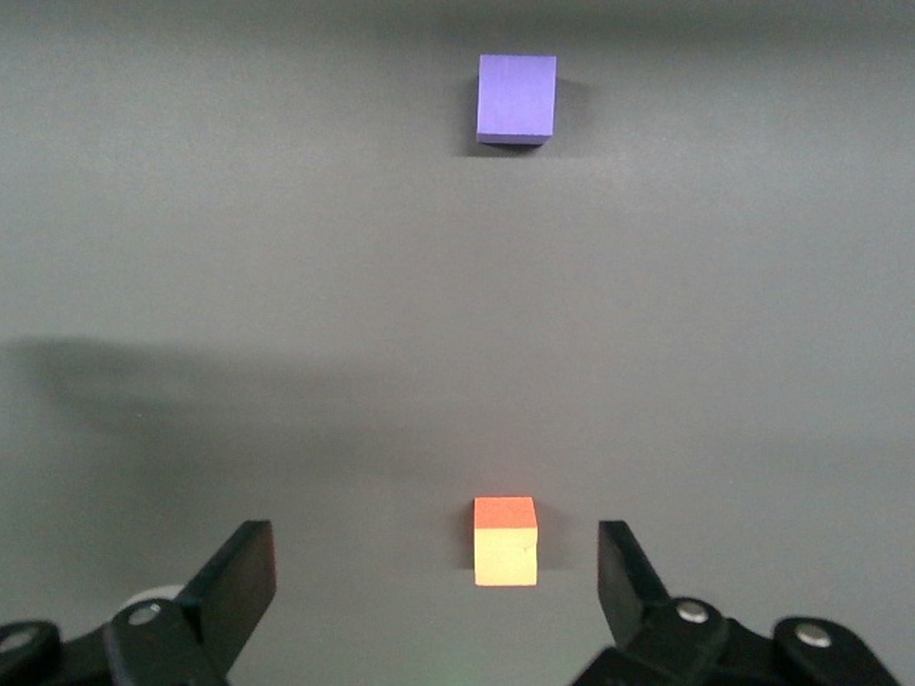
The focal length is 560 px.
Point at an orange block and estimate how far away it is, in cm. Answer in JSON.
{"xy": [505, 542], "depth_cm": 53.1}
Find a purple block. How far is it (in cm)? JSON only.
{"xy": [516, 97], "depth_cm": 44.5}
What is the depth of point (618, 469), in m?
0.574
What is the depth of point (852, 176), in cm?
50.4
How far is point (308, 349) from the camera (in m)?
0.556
